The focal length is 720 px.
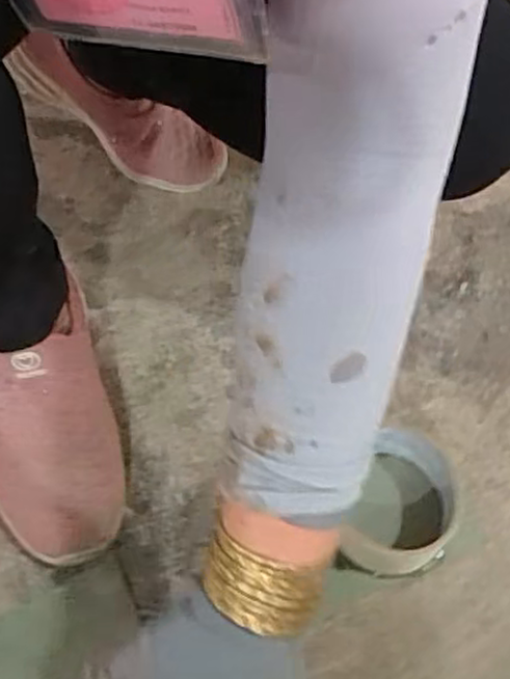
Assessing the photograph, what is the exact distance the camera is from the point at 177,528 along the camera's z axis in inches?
19.71

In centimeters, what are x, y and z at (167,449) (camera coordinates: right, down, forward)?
(-6.4, 7.9, 53.2)

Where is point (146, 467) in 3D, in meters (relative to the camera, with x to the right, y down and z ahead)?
(-0.078, 0.091, 0.525)

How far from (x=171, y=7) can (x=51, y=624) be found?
392mm

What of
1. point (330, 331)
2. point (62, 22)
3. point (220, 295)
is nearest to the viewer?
point (62, 22)

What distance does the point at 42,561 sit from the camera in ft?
1.590

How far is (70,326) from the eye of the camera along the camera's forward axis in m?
0.490

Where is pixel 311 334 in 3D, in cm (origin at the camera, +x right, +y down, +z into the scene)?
(2.2, -0.2, 28.7)

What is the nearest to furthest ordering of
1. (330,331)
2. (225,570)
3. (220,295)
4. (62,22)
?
(62,22) < (330,331) < (225,570) < (220,295)

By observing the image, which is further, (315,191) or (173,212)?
(173,212)

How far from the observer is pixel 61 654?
46.6 centimetres

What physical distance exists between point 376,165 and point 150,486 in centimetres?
32.7

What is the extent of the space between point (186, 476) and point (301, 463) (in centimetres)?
23.4

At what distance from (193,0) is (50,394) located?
0.315m

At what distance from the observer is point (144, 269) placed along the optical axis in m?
0.618

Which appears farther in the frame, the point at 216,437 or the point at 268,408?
the point at 216,437

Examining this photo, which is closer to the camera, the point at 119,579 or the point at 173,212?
the point at 119,579

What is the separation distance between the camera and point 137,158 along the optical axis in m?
0.645

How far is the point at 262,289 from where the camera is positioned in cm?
29.7

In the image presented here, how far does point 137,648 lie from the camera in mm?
361

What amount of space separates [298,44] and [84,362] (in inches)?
11.93

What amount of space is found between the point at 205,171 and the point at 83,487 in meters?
0.316

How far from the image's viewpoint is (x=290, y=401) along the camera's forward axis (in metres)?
0.296
